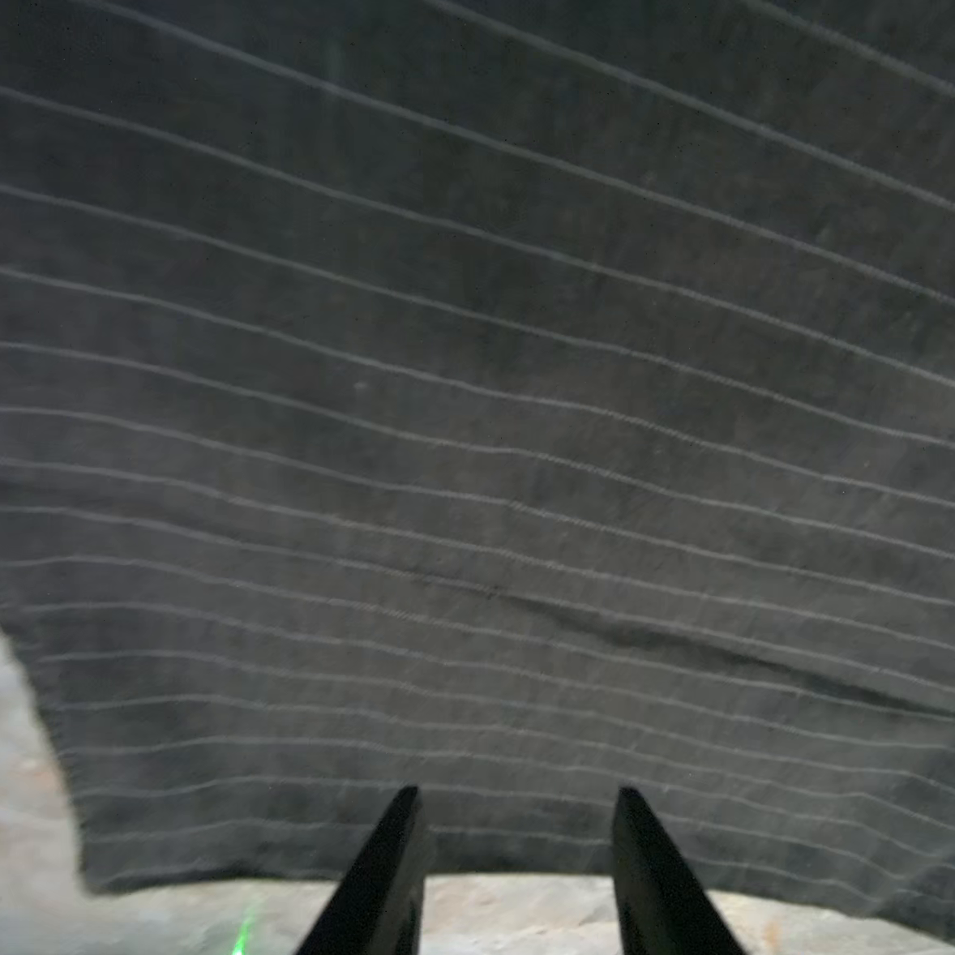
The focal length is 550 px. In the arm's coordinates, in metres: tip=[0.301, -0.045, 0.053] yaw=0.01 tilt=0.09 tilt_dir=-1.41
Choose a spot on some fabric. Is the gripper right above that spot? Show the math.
Fabric: at (519, 407)
Spot straight below the gripper: (507, 613)
Offset right in the picture ≈ 0.003 m
Offset up in the picture ≈ 0.051 m
Picture right, in the arm's axes = (cos(yaw), sin(yaw)) = (cos(0.01), sin(0.01)) = (1.000, 0.010)
Picture up, in the arm's axes = (-sin(yaw), cos(yaw)) = (-0.010, 1.000)
Move = offset right · picture right + offset up · picture up = 0.003 · (1.000, 0.010) + 0.051 · (-0.010, 1.000) = (0.002, 0.051) m
New position = tip + move = (0.301, -0.045) + (0.002, 0.051) = (0.303, 0.006) m
Distance to move = √(0.002² + 0.051²) = 0.051 m
Lined up (within 0.02 m)? 0.051 ≥ 0.02, so no
